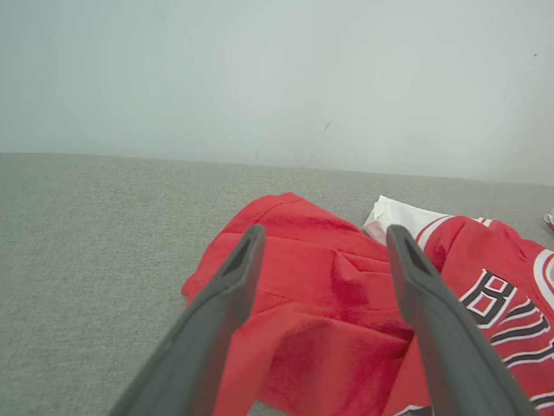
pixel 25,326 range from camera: 0.193 m.
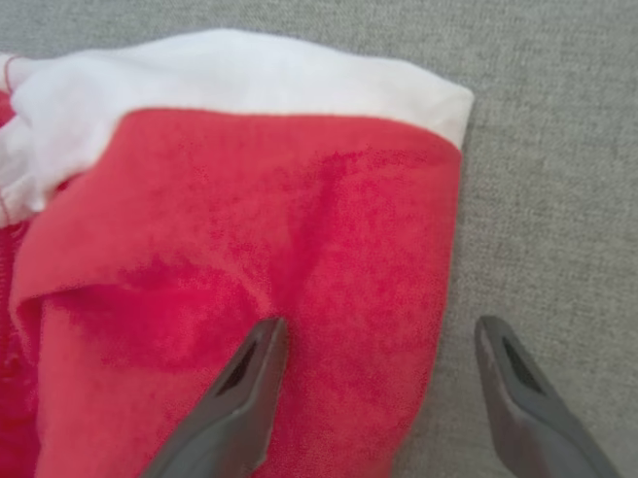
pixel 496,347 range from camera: 0.087 m.
